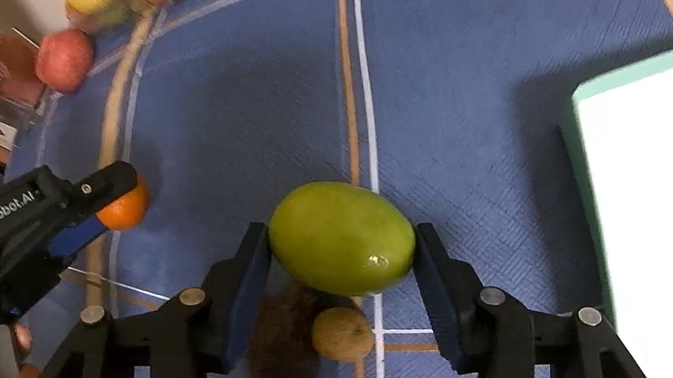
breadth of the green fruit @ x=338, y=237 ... 4.8 cm
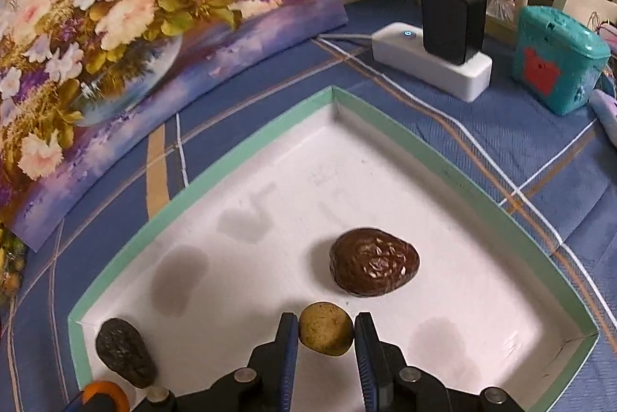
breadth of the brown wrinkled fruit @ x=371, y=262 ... 4.5 cm
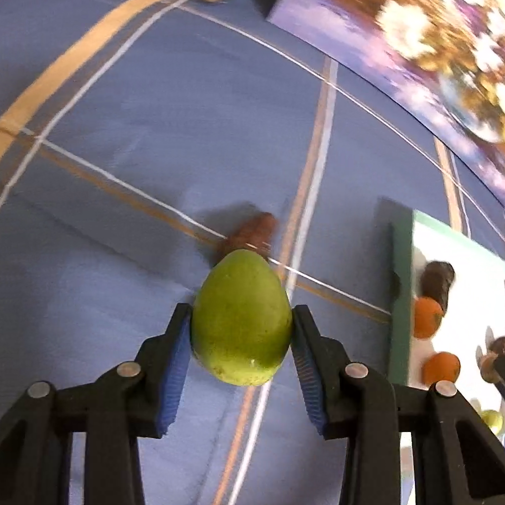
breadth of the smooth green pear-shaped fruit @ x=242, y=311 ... 3.7 cm
